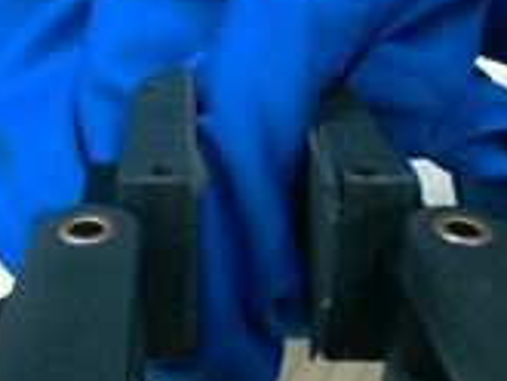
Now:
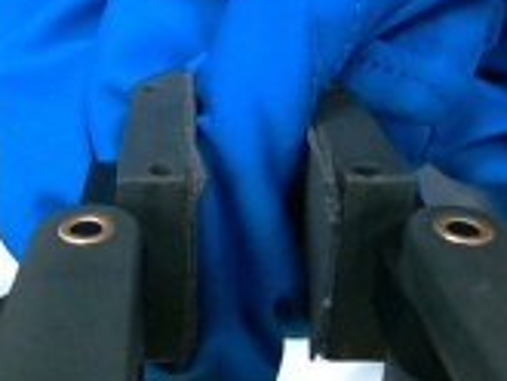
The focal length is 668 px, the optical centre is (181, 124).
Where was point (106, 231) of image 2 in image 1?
on the gripper
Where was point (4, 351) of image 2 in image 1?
on the gripper
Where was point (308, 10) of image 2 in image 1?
moved
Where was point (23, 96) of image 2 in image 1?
moved
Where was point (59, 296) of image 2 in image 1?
on the gripper
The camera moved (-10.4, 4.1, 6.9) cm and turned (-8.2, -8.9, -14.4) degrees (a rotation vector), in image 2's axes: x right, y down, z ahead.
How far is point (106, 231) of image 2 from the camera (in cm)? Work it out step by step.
Match in image 1: it moves with the camera, so can't triangulate
Depth by eye ≈ 7.0 cm
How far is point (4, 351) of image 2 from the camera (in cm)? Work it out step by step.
Match in image 1: it moves with the camera, so can't triangulate
Depth by eye ≈ 5.5 cm
